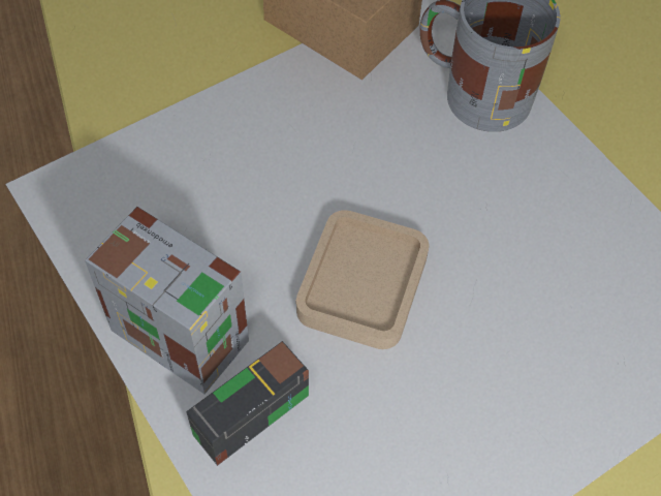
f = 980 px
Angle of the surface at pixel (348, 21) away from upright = 0 deg
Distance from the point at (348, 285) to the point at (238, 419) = 0.144 m
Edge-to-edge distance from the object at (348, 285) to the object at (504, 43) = 0.122 m
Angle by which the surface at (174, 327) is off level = 90 deg
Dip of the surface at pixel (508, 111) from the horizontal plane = 88 deg
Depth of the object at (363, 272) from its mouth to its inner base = 0.010 m
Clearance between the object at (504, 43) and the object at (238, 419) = 0.261 m
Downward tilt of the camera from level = 58 deg
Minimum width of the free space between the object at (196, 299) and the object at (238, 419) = 0.019 m
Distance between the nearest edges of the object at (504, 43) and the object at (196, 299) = 0.259 m
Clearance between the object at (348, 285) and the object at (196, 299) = 0.039 m
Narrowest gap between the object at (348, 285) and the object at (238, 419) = 0.036 m
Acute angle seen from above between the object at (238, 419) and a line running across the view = 40 deg
